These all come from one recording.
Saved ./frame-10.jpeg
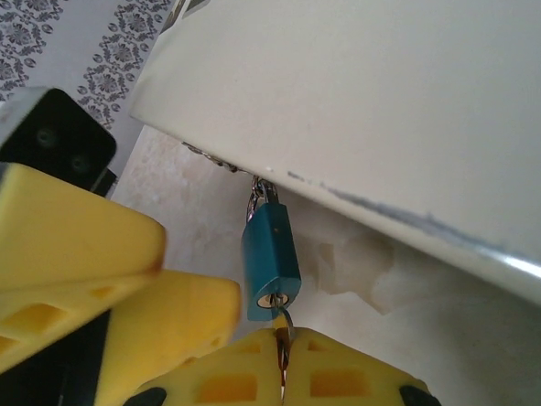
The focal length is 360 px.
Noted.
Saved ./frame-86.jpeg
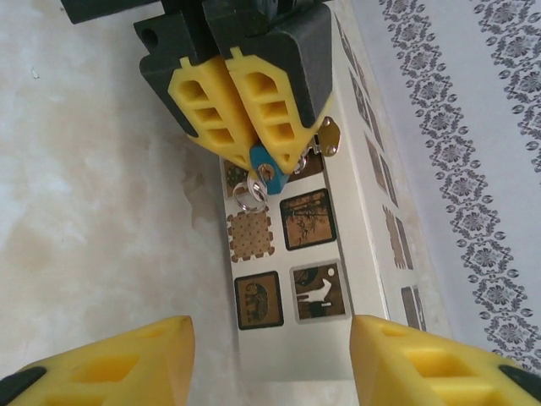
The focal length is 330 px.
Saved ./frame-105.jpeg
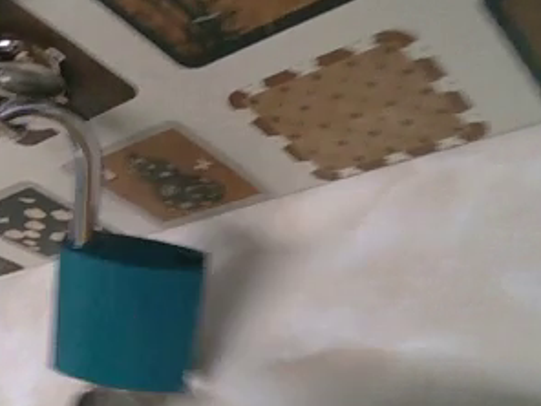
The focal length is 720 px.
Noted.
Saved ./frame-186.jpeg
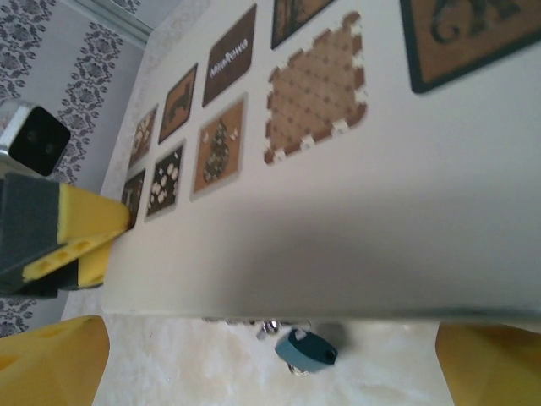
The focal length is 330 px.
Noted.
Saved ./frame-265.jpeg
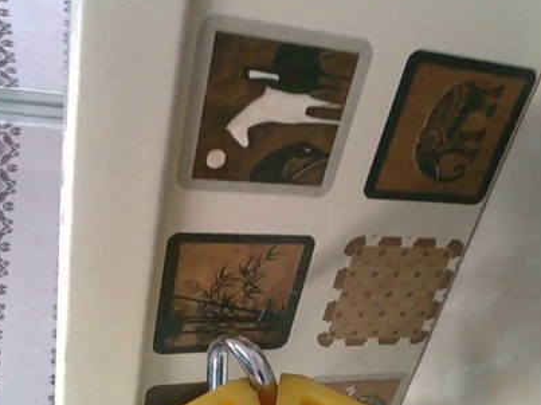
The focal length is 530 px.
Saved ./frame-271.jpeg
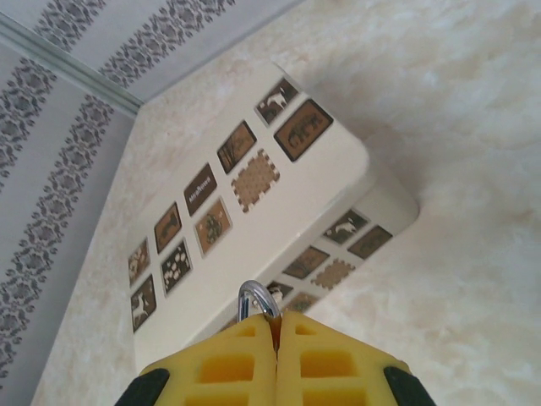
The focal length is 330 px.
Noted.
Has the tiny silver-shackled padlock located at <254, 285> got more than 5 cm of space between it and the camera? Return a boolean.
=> true
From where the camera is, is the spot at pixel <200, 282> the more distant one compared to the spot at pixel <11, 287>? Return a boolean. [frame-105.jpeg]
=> false
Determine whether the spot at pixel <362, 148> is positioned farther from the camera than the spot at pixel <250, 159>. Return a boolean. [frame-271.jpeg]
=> false
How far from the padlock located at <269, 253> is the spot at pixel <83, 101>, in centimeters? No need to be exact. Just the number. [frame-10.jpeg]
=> 63
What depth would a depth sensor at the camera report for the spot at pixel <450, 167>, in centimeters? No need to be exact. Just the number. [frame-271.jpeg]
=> 24
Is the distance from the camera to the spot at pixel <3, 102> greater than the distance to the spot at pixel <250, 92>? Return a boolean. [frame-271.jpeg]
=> true
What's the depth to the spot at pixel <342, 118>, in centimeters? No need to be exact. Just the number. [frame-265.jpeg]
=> 9
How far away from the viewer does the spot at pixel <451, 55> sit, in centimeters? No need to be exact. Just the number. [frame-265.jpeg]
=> 9
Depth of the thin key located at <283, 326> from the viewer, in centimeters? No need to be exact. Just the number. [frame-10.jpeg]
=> 9
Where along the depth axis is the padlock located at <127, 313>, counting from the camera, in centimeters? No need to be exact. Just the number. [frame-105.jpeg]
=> 11
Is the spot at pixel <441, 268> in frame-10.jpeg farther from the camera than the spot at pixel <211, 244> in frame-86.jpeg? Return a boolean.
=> false
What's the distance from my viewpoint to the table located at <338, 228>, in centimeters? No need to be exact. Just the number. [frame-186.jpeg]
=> 8
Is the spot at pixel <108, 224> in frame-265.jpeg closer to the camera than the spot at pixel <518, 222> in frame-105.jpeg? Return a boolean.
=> true
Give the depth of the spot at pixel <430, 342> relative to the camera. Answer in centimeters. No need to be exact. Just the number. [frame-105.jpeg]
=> 11
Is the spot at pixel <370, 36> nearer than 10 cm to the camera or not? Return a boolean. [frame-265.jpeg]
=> true
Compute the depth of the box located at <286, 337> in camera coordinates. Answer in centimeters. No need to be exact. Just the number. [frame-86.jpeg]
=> 17
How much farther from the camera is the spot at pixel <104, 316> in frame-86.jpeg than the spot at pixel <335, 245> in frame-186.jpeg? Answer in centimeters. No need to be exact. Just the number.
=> 11
